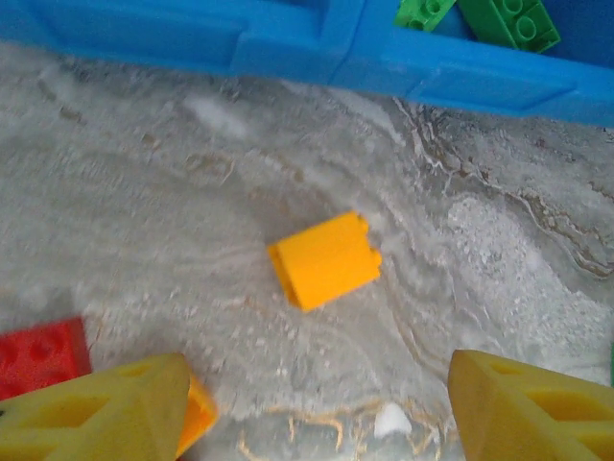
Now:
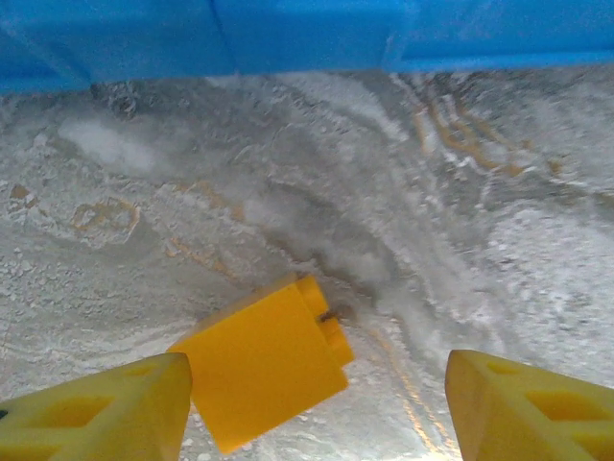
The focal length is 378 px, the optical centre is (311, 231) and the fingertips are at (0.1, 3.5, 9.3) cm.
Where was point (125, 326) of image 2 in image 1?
[214, 243]
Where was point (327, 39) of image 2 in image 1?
[387, 77]
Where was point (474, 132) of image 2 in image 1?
[443, 147]
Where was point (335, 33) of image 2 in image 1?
[394, 74]
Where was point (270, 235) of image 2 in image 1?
[318, 193]
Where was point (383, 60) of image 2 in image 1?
[410, 93]
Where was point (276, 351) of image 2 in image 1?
[340, 250]
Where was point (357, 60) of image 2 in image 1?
[395, 91]
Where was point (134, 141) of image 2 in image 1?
[235, 117]
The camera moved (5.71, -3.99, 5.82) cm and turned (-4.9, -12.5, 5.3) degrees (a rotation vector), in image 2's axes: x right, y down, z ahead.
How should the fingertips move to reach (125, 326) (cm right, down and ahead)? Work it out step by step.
Match in image 1: (214, 243)
Lens distortion: small
Without the rotation = (214, 243) rotated by (4.9, 12.5, -5.3) degrees = (298, 216)
Shift in x = 298 - 125 = 173 px
Pixels from centre = 298 - 311 = -13 px
Depth = (focal length × move right - pixels from centre × move ahead) / shift = (378 × 5.71 - (-13) × 5.82) / 173 = (2158.38 - (-75.66)) / 173 = 2234.04 / 173 = 12.9 cm
Right of the camera = (x - centre x) × depth / focal length = (125 - 311) × 12.9 / 378 = -6.3 cm
Down from the camera = (y - centre y) × depth / focal length = (326 - 231) × 12.9 / 378 = 3.2 cm
Offset = (right, down, depth) - fingertips = (-6.3, 3.2, 12.9) - (0.1, 3.5, 9.3) = (-6.4, -0.3, 3.6) cm
Between the fingers? no
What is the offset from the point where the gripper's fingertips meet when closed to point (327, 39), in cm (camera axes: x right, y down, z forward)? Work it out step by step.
Match in image 1: (387, 77)
Lens distortion: small
Without the rotation = (387, 77) rotated by (4.9, 12.5, -5.3) degrees = (465, 14)
Shift in x = 465 - 327 = 138 px
Pixels from centre = 465 - 311 = 154 px
Depth = (focal length × move right - pixels from centre × move ahead) / shift = (378 × 5.71 - 154 × 5.82) / 138 = (2158.38 - 896.28) / 138 = 1262.1 / 138 = 9.1 cm
Right of the camera = (x - centre x) × depth / focal length = (327 - 311) × 9.1 / 378 = 0.4 cm
Down from the camera = (y - centre y) × depth / focal length = (39 - 231) × 9.1 / 378 = -4.6 cm
Offset = (right, down, depth) - fingertips = (0.4, -4.6, 9.1) - (0.1, 3.5, 9.3) = (0.3, -8.1, -0.2) cm
Between the fingers? no
